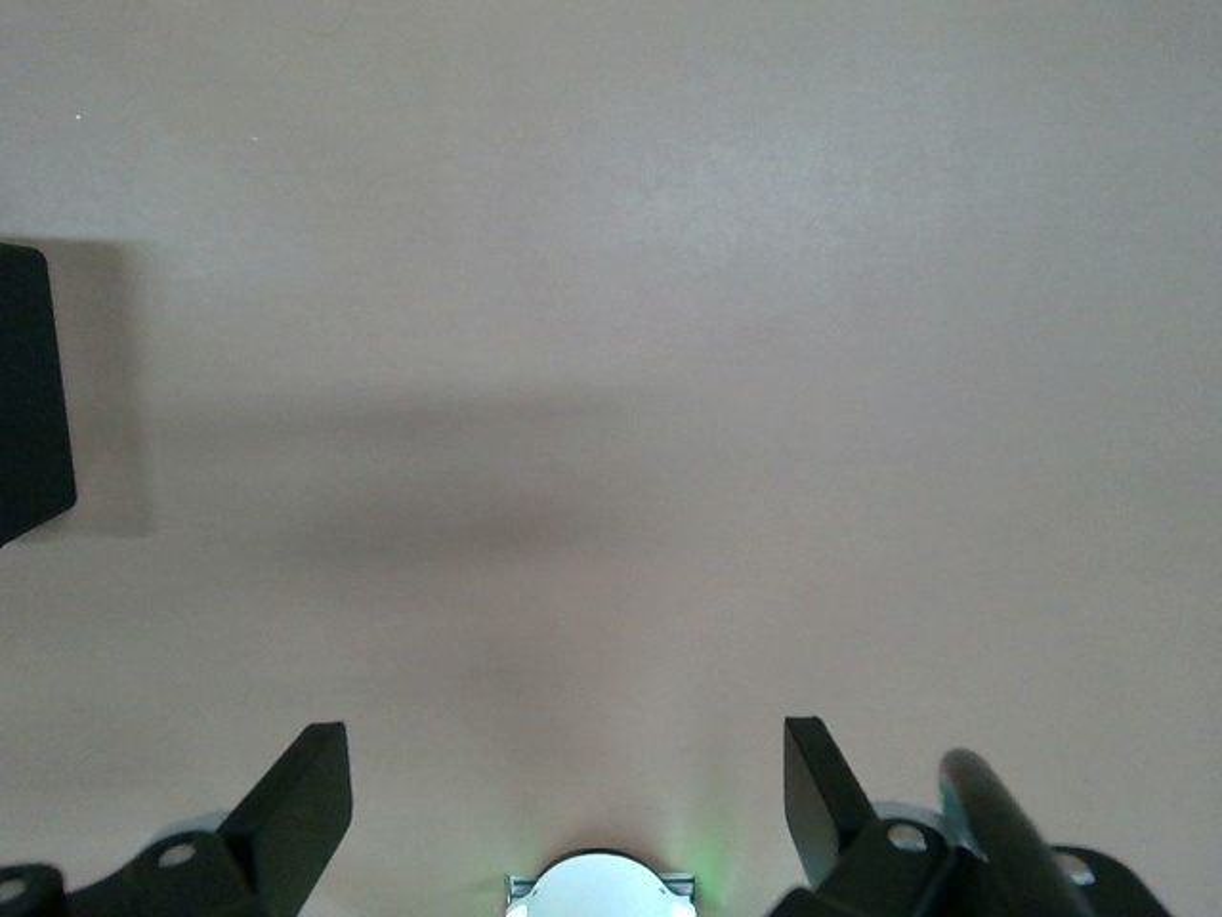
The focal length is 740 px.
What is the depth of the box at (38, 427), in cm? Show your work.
Real size ≈ 22.1 cm
Edge pixels: (38, 249), (38, 526)
Size in pixels = 526 - 249 = 277 px
Distance from the camera = focal length * real size / size in pixels = 740 * 22.1 / 277 = 59.0 cm
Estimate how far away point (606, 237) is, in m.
0.585
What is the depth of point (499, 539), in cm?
65.1
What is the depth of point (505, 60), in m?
0.555
